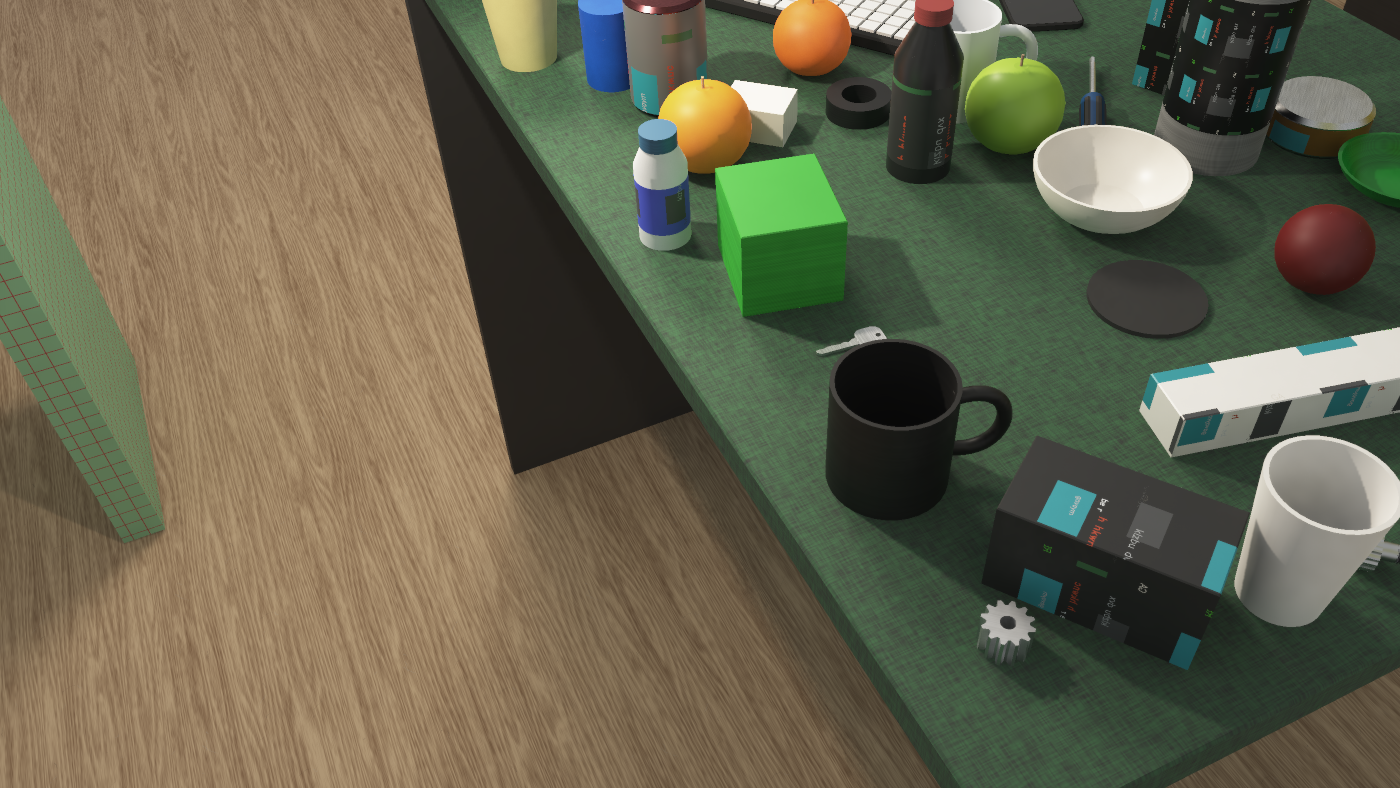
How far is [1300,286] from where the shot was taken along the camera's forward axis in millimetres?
887

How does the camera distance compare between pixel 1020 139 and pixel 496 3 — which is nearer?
pixel 1020 139

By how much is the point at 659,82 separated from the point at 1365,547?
0.700 meters

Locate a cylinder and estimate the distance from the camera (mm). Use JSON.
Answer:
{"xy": [604, 44], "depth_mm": 1119}

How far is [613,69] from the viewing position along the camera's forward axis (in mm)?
1137

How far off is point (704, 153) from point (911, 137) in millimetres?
173

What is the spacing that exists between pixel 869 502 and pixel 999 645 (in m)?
0.126

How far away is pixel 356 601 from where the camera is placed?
1841mm

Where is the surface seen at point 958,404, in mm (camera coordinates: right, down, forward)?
(156, 6, 722)

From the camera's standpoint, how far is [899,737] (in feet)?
5.383

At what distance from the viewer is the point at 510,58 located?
46.43 inches

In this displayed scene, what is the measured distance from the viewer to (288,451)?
2.073 meters

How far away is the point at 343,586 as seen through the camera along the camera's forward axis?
186.2cm

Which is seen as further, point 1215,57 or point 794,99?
point 794,99

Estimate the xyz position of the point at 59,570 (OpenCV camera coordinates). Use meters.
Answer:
(-1.020, 0.281, 1.908)

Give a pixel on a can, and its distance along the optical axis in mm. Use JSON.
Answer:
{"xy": [1319, 116], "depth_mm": 1012}

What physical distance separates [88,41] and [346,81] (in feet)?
2.581

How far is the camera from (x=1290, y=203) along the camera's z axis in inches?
38.79

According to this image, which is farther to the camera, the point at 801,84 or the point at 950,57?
the point at 801,84
